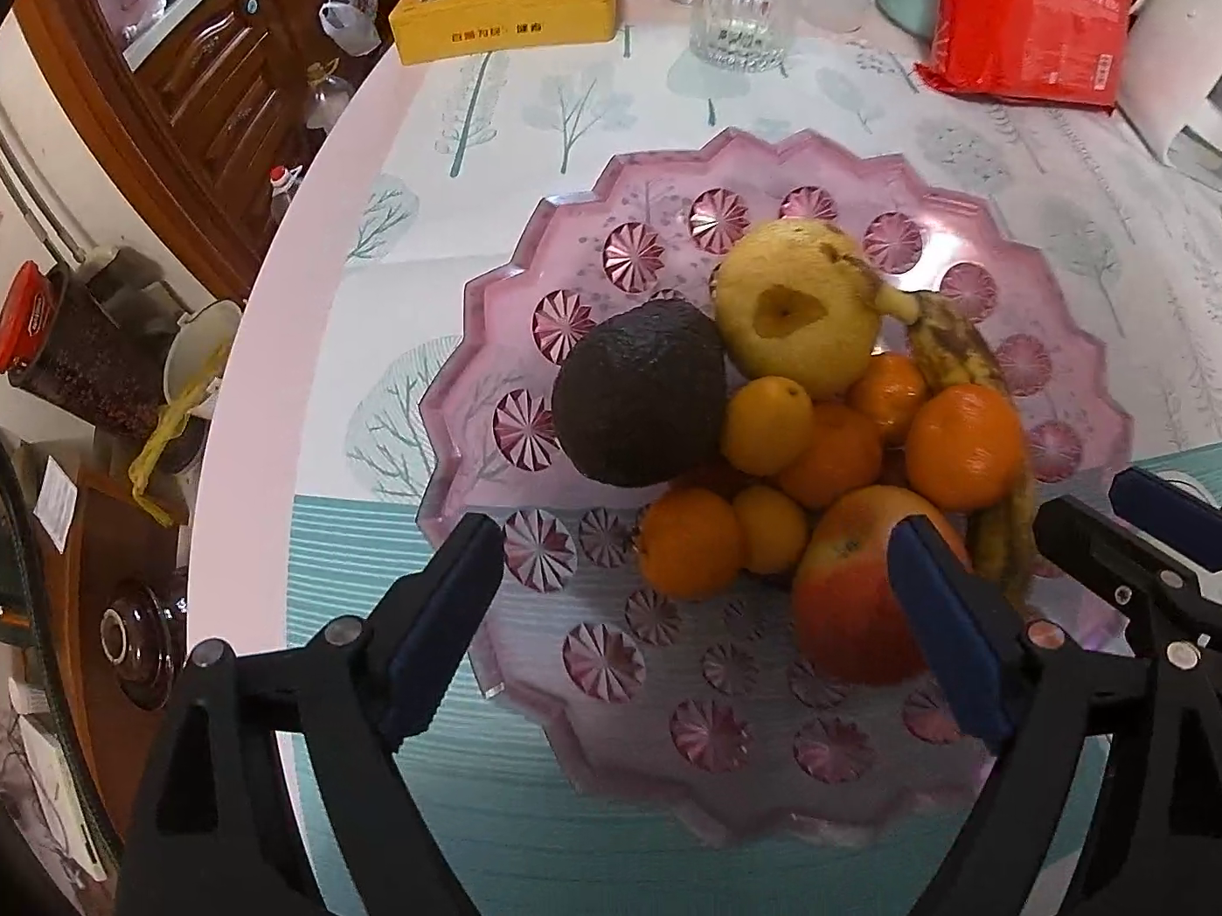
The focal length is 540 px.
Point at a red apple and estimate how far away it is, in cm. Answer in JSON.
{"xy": [854, 590], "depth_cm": 14.8}
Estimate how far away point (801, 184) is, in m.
0.23
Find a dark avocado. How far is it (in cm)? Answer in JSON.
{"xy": [639, 393], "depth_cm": 16.2}
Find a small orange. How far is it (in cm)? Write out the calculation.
Position in the image: (767, 424)
Edges: (759, 479), (777, 376)
Size in pixels = √((777 − 759)² + (479 − 376)²) = 105 px
Actual size ≈ 3.7 cm
Distance from the camera = focal length × actual size / size in pixels = 540 × 3.7 / 105 = 19.0 cm
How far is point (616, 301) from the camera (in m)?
0.22
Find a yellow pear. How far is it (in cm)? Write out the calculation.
Position in the image: (797, 319)
Edges: (717, 277), (879, 329)
Size in pixels = √((879 − 717)² + (329 − 277)²) = 170 px
Actual size ≈ 6.6 cm
Distance from the camera = focal length × actual size / size in pixels = 540 × 6.6 / 170 = 21.0 cm
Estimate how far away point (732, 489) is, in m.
0.20
